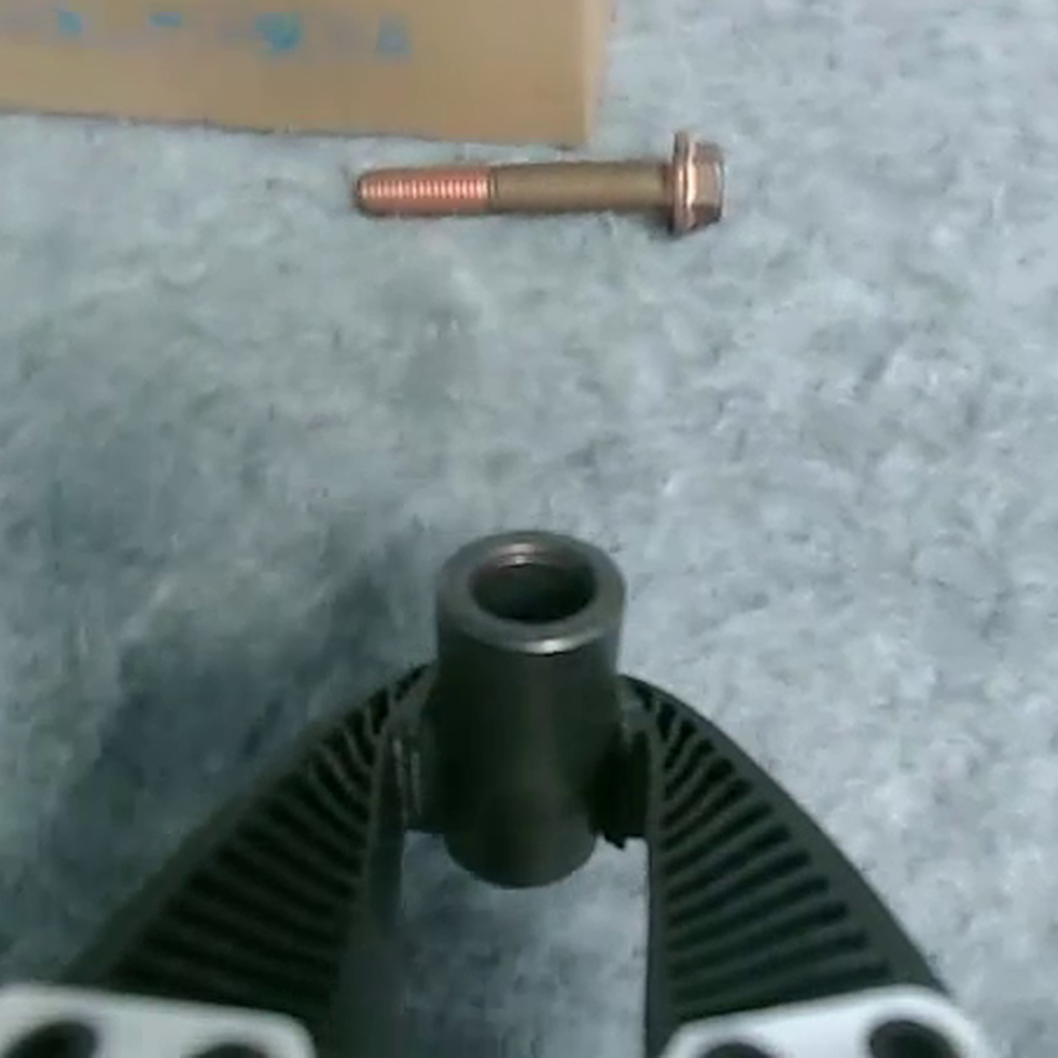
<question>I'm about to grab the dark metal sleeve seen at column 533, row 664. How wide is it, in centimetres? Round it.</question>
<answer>My estimate is 2 cm.</answer>
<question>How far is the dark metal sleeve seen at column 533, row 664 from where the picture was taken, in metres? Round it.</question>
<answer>Roughly 0.10 m from the viewpoint.</answer>
